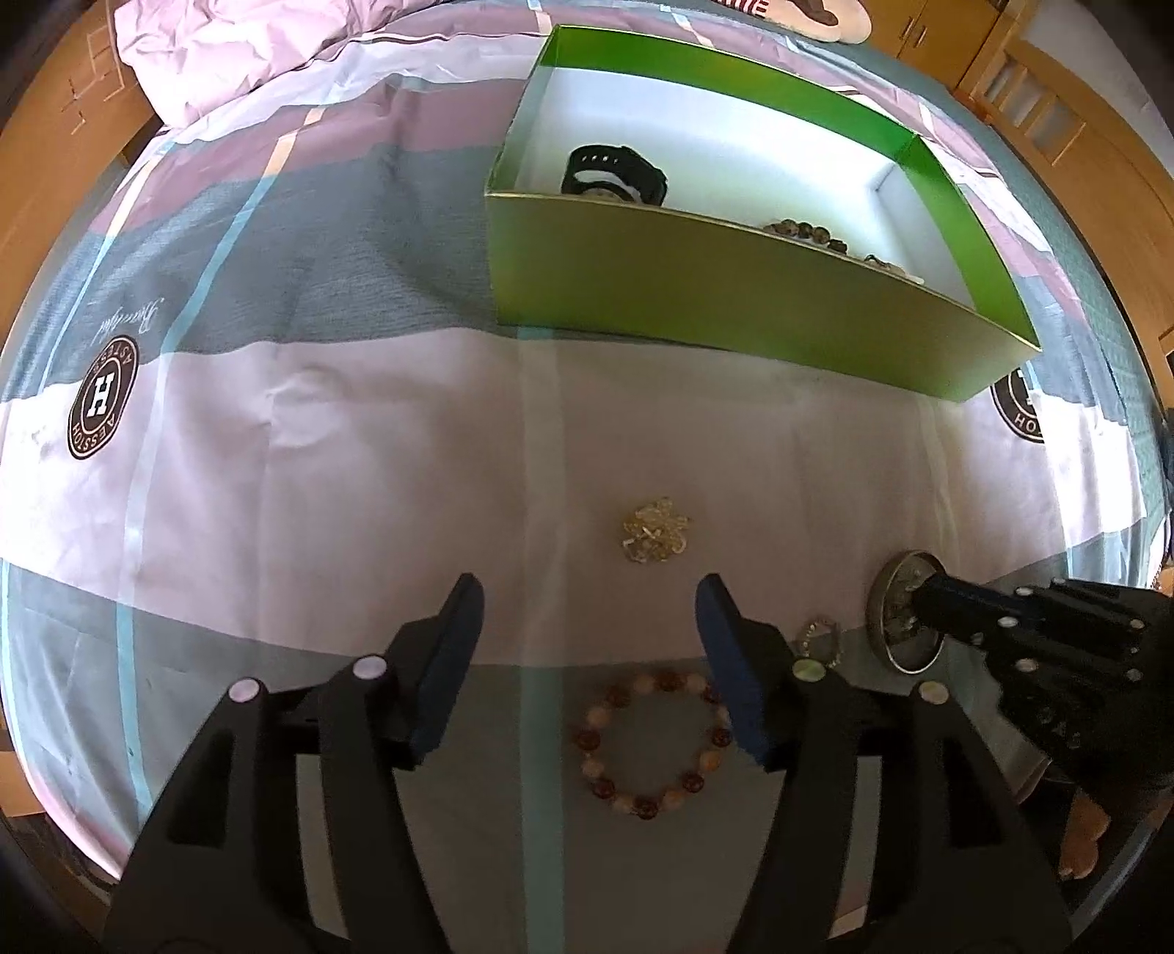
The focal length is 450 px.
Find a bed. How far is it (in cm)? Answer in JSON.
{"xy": [330, 455], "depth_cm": 15.5}
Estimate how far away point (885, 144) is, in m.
0.216
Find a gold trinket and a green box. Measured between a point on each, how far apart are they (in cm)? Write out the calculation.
Gold trinket: pixel (656, 530), depth ≈ 15.1 cm
Green box: pixel (734, 308), depth ≈ 16.1 cm
Difference across the image ≈ 8.9 cm
Depth difference = 16.1 - 15.1 = 1.0 cm
Distance = sqrt(difference across the image^2 + depth difference^2) = sqrt(8.9^2 + 1.0^2) = 9.0 cm
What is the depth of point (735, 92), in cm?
21.0
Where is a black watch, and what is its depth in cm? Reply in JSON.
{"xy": [616, 172], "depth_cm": 21.4}
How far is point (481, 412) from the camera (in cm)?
16.7
